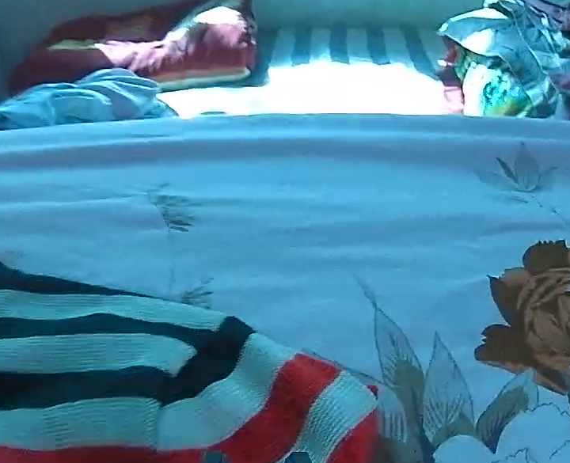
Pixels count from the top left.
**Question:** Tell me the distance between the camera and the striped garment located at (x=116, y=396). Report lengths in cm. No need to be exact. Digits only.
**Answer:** 20

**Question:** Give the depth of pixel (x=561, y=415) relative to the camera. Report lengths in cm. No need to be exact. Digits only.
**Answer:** 23

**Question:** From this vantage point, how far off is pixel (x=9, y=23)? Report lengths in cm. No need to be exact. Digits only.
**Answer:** 179

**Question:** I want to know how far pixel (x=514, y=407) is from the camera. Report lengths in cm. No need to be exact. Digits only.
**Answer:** 24

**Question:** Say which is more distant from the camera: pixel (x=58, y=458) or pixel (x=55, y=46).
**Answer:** pixel (x=55, y=46)

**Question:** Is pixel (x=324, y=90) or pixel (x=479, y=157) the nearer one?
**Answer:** pixel (x=479, y=157)

